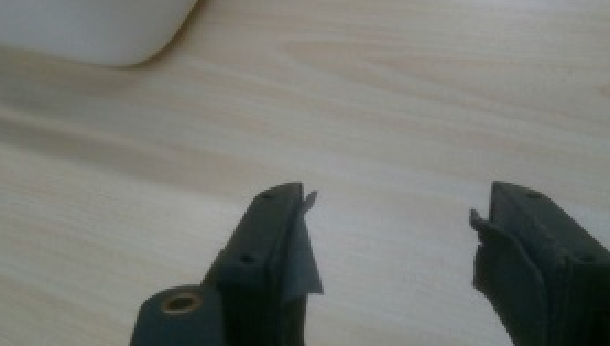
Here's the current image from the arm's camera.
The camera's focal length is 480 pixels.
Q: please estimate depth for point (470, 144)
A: 7.4 in
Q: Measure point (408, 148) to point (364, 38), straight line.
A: 2.6 in
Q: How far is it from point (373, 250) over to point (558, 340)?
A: 4.4 in
